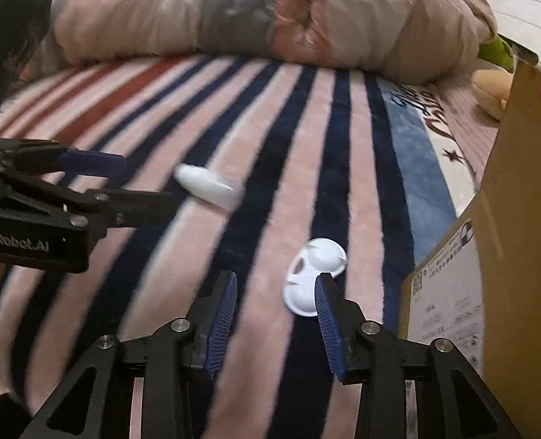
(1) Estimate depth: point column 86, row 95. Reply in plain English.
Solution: Somewhere near 34cm.
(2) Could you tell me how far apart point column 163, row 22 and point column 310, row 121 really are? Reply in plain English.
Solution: The distance is about 40cm.
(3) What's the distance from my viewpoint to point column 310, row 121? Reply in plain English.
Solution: 31cm, roughly.
